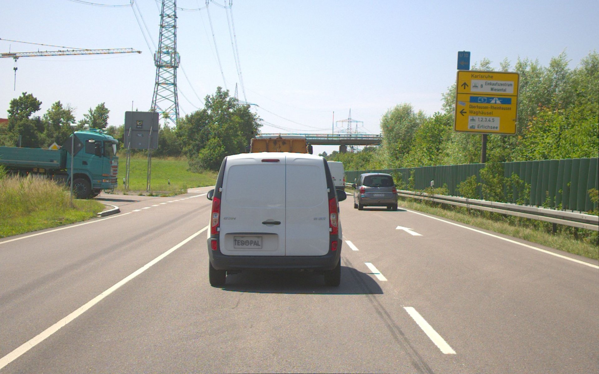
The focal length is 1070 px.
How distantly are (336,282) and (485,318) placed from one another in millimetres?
2804

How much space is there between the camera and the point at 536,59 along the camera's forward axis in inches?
1728

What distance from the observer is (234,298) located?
13.0 metres

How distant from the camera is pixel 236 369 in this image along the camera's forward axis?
8.21 m

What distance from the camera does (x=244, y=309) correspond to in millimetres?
12023

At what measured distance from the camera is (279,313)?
1163 centimetres

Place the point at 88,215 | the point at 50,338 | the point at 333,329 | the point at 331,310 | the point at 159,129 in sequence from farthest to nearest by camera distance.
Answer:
the point at 159,129
the point at 88,215
the point at 331,310
the point at 333,329
the point at 50,338

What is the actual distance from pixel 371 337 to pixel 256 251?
3619 mm

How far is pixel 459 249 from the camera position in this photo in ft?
70.9

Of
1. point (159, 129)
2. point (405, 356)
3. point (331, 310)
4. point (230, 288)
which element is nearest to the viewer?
point (405, 356)

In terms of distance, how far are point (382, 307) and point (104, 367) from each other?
4.50 metres

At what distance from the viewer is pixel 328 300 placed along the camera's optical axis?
12.9 metres

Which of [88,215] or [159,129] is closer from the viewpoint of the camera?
[88,215]

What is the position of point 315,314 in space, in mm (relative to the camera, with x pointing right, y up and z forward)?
(195, -1410, 11570)

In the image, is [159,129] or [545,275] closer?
[545,275]

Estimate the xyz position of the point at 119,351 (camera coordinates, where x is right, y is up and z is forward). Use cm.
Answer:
(-152, -143, 912)

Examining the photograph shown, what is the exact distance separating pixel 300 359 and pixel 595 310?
194 inches

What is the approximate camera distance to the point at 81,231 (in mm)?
26918

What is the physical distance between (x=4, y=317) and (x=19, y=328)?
805 millimetres

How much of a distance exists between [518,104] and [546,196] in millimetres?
15450

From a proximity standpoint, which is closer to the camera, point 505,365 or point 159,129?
point 505,365

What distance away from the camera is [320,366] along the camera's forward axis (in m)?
8.45

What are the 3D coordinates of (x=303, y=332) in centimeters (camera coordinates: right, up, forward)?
(5, -142, 1026)
